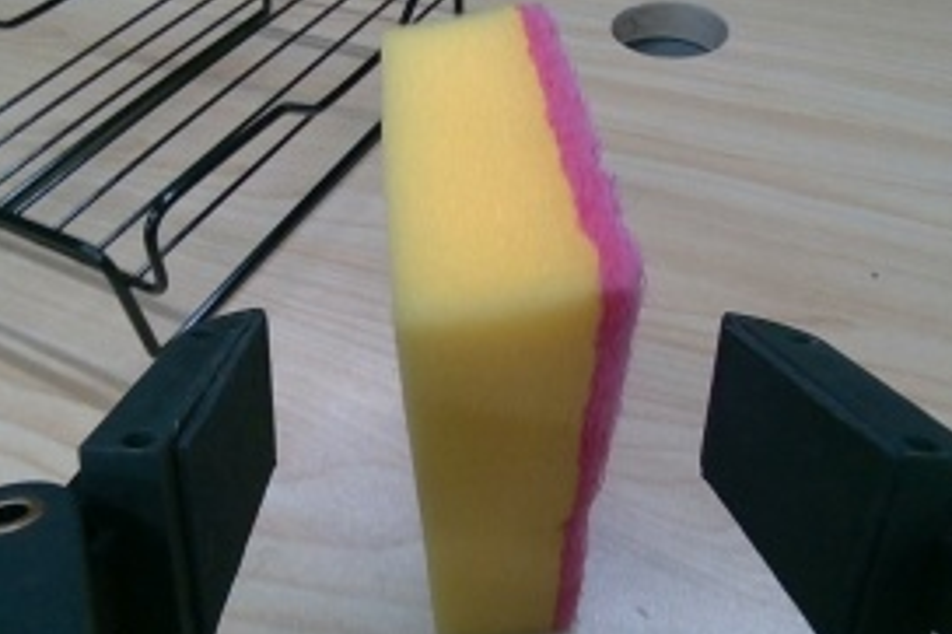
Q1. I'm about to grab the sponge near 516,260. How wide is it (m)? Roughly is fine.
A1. Best guess: 0.03 metres.

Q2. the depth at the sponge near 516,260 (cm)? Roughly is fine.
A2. Its depth is about 9 centimetres.

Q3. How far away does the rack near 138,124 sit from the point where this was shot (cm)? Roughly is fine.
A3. Estimated at 32 centimetres.

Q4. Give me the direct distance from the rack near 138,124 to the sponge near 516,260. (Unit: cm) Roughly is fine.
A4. Estimated: 27 centimetres.

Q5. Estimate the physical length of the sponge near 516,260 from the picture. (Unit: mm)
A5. 123 millimetres, roughly.

